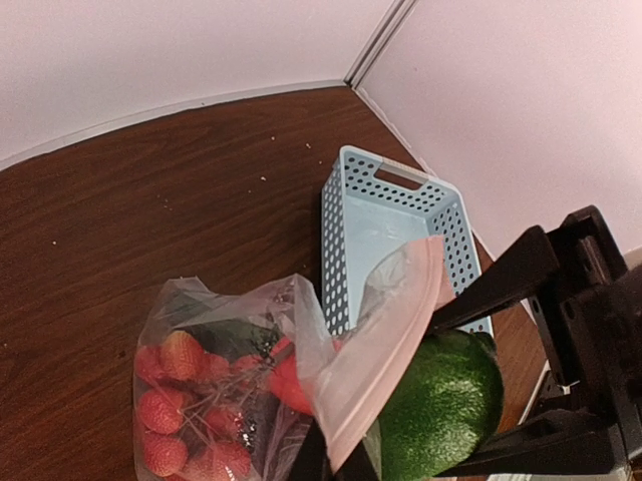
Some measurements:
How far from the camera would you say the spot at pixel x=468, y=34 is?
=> That's 49.7 centimeters.
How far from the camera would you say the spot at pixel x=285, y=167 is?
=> That's 47.6 centimeters.
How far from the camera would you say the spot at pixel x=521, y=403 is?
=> That's 46.7 centimeters.
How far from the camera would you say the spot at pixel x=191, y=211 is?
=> That's 37.7 centimeters.
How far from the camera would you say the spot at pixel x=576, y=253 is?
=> That's 11.2 centimeters.
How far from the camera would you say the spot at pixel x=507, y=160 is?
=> That's 55.0 centimeters.
